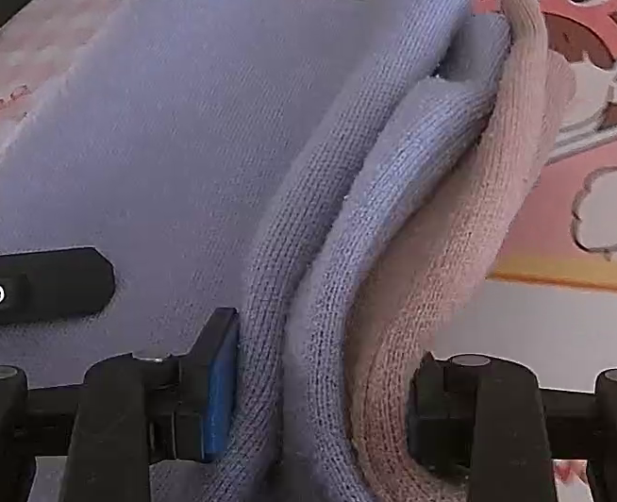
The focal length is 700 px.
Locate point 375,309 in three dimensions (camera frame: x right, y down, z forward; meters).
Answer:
(0.012, 0.010, 0.123)

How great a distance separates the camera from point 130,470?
0.070 meters

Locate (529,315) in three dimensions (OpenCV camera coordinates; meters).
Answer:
(0.079, 0.024, 0.245)

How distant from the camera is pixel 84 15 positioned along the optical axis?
0.608m

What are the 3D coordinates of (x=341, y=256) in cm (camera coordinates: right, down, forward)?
(0.6, 0.1, 12.5)

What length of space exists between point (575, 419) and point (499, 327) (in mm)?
161

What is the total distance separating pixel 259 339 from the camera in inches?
5.05

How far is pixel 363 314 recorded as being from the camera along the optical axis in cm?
12.3

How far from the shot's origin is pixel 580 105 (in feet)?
1.000

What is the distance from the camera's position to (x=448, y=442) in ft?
0.309

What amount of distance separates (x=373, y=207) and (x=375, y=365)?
1.16 inches

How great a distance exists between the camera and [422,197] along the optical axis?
13.2cm

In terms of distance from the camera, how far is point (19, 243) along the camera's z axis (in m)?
0.181

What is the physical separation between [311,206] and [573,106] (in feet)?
0.708

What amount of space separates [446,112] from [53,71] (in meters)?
0.492

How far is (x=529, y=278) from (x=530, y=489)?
0.649 feet

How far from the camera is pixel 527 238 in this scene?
0.267m
